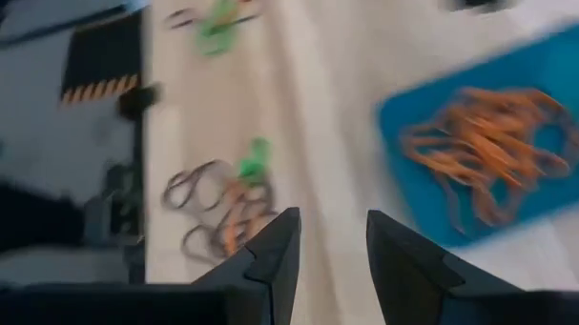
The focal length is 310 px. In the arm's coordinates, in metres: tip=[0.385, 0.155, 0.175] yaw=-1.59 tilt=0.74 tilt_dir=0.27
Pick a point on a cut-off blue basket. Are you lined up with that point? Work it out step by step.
Cut-off blue basket: at (560, 65)
Going straight down, the gripper lands at: (369, 255)
Gap right in the picture ≈ 0.174 m
Gap up in the picture ≈ 0.155 m
Picture right, in the arm's axes = (cos(yaw), sin(yaw)) = (cos(-1.59), sin(-1.59)) = (-0.019, -1.000)
Picture up, in the arm's axes = (-sin(yaw), cos(yaw)) = (1.000, -0.019)
Move = gap right · picture right + gap up · picture up = 0.174 · (-0.019, -1.000) + 0.155 · (1.000, -0.019) = (0.152, -0.177) m
Goal = tip + move = (0.385, 0.155) + (0.152, -0.177) = (0.537, -0.022) m
Distance to move = √(0.152² + (-0.177)²) = 0.233 m
Lined up (within 0.02 m)? 0.233 ≥ 0.02, so no
